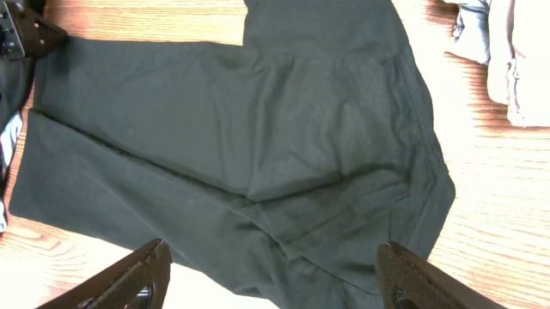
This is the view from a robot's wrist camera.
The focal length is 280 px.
The distance separating the black garment at column 251, row 151 from the fingertips is 264 millimetres.
